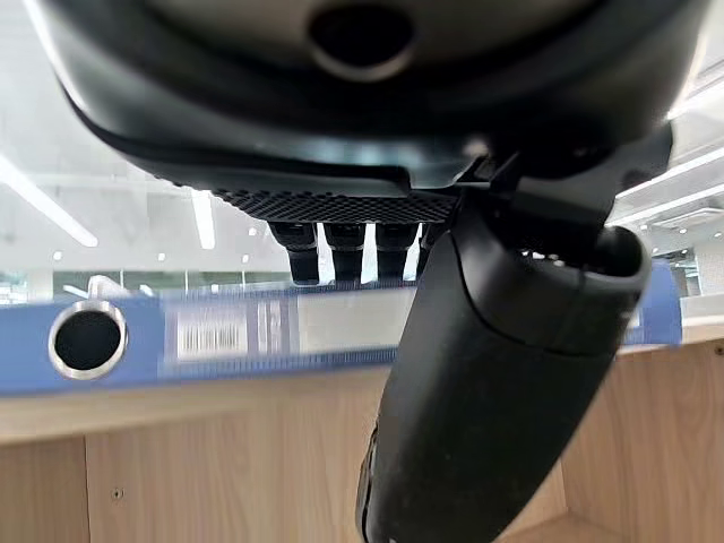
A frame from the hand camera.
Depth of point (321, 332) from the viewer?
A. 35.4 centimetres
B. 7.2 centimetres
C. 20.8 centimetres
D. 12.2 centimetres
D.
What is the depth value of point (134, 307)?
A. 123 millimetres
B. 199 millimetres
A.
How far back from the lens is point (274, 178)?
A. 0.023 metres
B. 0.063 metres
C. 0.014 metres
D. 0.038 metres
B.
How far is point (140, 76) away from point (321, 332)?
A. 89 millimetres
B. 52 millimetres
A.
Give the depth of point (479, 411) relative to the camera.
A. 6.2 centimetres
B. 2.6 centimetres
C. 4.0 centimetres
A.
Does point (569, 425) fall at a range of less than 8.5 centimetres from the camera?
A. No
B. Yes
B.
